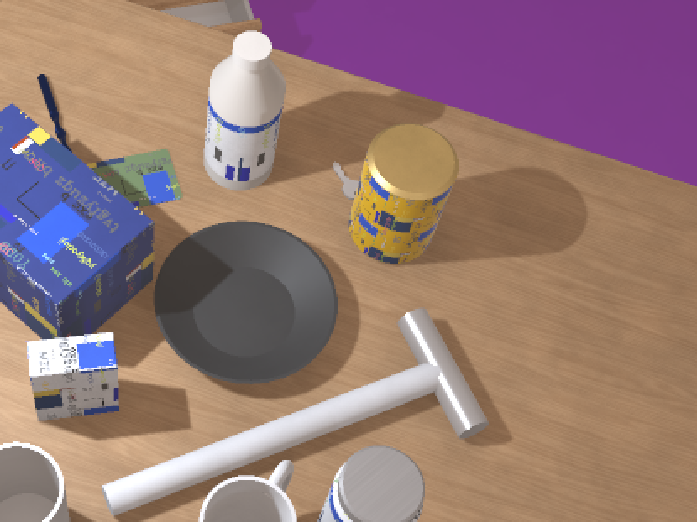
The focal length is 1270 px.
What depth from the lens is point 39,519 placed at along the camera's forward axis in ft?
3.098

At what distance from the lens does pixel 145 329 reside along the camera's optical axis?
40.99 inches

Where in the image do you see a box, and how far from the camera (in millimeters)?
(37, 227), 966 millimeters

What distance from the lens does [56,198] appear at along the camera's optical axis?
981mm

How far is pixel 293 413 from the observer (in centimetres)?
100.2

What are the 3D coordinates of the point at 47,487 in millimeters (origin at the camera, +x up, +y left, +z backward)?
(-169, 224, -928)

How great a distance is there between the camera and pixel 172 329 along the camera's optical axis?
3.360 feet

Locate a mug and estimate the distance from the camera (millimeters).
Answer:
[15,504], 947 millimeters

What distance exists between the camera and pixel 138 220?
0.982 m

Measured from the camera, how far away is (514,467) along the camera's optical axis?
3.376 feet

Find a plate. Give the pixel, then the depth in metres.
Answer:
(246, 302), 1.063 metres

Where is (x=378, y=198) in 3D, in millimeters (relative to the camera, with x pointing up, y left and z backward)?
(50, -24, -1031)

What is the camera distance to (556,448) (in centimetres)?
104.3
